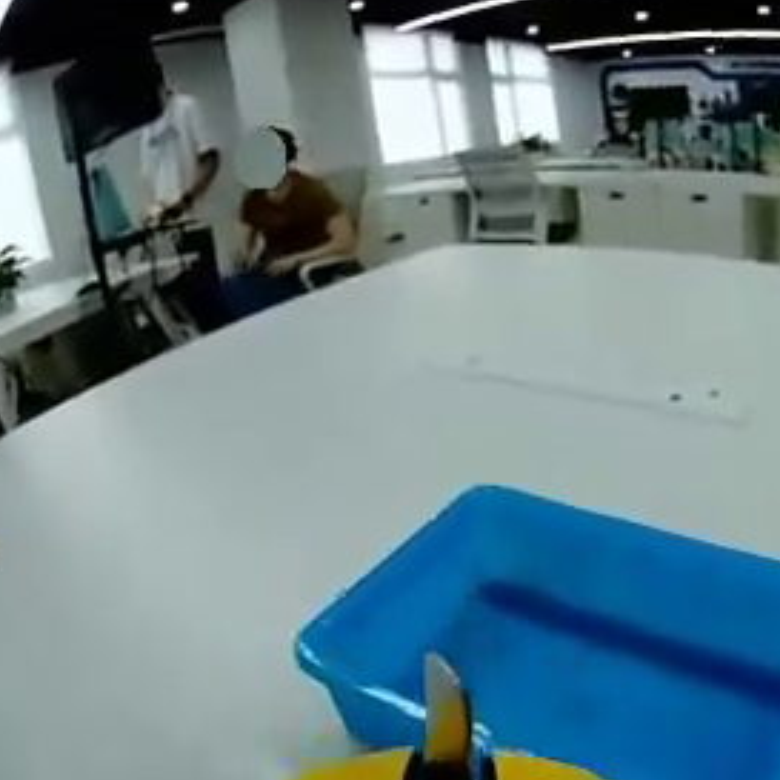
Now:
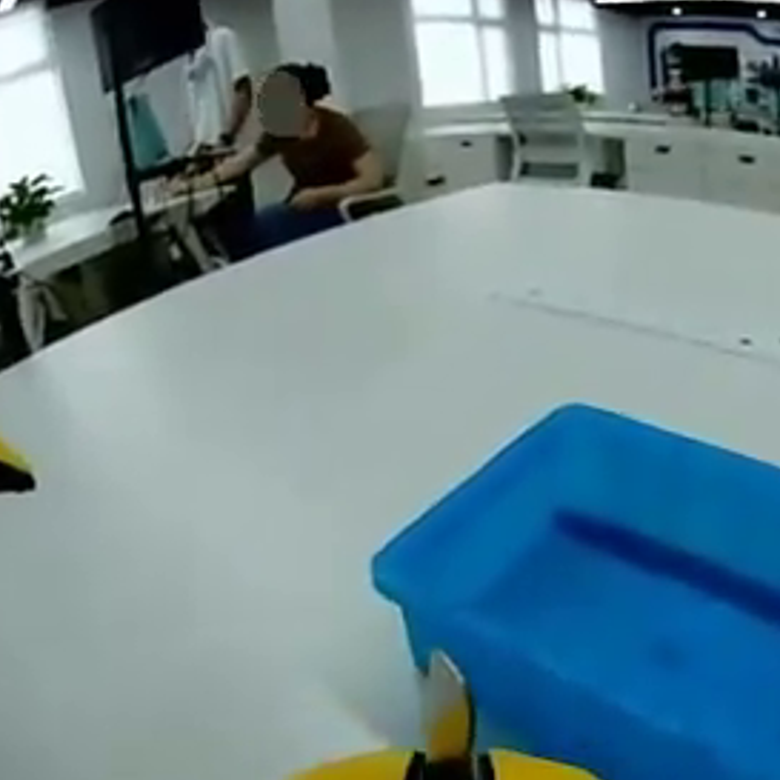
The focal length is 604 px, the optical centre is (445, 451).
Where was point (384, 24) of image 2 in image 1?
[341, 83]
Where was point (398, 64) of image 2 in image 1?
[356, 123]
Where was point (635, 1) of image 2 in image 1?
[586, 46]
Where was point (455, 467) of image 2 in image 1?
[389, 542]
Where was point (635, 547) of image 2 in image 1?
[550, 611]
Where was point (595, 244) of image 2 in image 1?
[537, 306]
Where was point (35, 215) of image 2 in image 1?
[4, 286]
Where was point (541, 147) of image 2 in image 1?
[497, 200]
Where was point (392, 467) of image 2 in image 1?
[331, 544]
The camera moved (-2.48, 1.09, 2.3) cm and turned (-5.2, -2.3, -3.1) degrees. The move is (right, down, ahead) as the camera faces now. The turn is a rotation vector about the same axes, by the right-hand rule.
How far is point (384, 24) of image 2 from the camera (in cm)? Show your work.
Match in image 1: (341, 83)
Lens distortion: too large to triangulate
Depth: about 330.6 cm
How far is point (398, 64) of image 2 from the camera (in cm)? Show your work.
Match in image 1: (356, 123)
Lens distortion: too large to triangulate
Depth: about 351.4 cm
